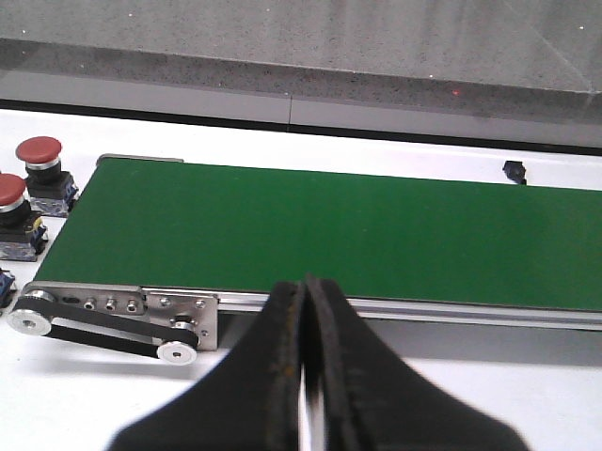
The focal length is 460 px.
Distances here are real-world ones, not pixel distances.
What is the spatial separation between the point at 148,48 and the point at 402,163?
34.1 cm

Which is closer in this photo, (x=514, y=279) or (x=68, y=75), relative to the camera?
(x=514, y=279)

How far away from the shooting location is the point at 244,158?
1.864ft

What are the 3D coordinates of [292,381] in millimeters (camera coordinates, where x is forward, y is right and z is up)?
(74, -2, -28)

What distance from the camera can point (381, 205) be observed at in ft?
1.355

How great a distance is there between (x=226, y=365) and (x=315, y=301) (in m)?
0.033

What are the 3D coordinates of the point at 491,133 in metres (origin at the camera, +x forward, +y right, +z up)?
(0.628, 0.256, 0.096)

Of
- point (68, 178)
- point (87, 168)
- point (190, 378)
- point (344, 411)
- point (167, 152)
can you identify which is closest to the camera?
point (344, 411)

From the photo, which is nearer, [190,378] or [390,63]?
[190,378]

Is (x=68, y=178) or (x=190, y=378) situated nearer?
(x=190, y=378)

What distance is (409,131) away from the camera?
0.627 metres

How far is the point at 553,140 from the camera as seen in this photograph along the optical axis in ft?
2.075

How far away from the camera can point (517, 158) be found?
24.49 inches

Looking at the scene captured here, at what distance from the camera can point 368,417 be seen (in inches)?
2.43

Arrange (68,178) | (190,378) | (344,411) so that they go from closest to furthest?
(344,411), (190,378), (68,178)

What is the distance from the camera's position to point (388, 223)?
39.6 cm

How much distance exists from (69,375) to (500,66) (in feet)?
1.957

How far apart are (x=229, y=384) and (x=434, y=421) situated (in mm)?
30

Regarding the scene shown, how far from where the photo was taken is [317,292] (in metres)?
0.110

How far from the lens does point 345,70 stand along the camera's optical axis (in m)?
0.561

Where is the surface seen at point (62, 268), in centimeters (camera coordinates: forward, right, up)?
(33.0, -17.0, -4.5)

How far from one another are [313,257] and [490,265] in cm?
14.1

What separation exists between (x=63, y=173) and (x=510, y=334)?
0.441m
